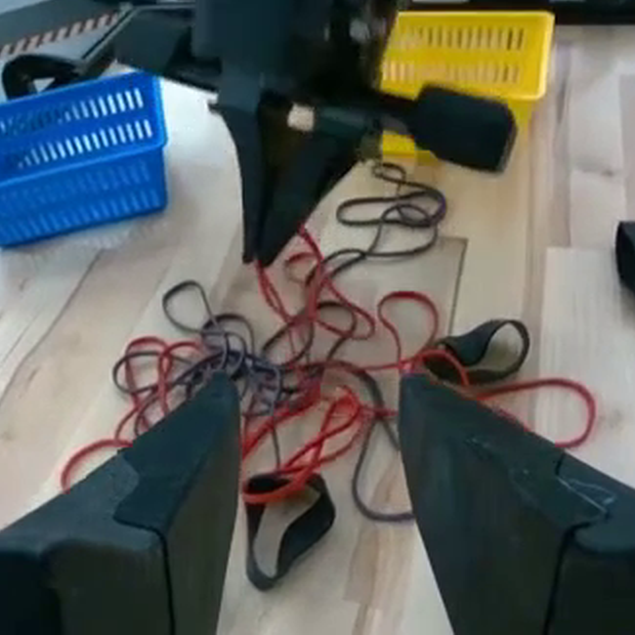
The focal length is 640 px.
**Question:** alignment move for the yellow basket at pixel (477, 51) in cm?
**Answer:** right by 14.8 and up by 6.1

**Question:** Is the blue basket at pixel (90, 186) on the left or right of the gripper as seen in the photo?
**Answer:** left

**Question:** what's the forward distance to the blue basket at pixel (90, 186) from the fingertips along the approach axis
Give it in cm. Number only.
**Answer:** 31.0

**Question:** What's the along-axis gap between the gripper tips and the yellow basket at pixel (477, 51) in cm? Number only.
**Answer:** 40.7

